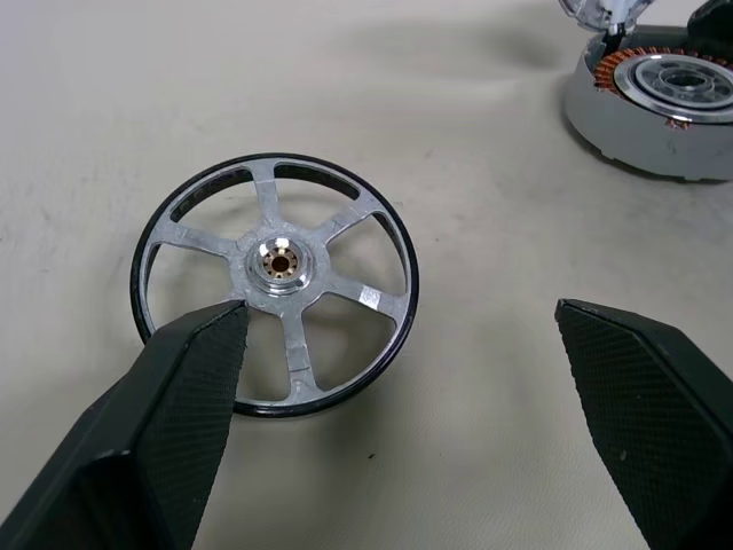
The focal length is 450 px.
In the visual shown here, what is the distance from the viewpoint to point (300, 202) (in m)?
0.186

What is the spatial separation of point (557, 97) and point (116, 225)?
21.9 cm

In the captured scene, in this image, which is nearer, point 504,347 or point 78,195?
point 504,347

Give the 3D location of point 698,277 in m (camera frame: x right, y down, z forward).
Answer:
(0.118, 0.000, 0.158)

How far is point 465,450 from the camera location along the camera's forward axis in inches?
4.84

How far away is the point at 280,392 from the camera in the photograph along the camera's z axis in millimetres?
134

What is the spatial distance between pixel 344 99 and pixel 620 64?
0.134 m

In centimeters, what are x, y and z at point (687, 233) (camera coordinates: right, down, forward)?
(12.4, -1.7, 17.2)

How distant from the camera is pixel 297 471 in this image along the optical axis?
0.120m

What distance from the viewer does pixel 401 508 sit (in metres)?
0.115

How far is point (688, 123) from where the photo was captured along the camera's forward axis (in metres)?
0.175

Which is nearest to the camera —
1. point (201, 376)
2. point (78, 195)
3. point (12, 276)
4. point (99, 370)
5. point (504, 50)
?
point (201, 376)

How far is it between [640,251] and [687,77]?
0.097 m

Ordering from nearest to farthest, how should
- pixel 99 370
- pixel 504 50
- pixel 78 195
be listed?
pixel 99 370 → pixel 78 195 → pixel 504 50

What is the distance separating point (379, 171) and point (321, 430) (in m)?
0.116

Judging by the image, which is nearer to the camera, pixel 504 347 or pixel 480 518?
pixel 480 518

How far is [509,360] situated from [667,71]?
6.51 inches

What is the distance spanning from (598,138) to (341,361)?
15.1cm

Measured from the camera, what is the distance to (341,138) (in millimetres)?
213

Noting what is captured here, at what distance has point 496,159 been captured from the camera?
0.660 feet

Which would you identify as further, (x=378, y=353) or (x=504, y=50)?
(x=504, y=50)

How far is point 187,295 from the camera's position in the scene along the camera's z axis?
0.156 metres

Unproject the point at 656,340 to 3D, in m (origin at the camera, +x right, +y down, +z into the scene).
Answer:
(0.047, 0.010, 0.072)
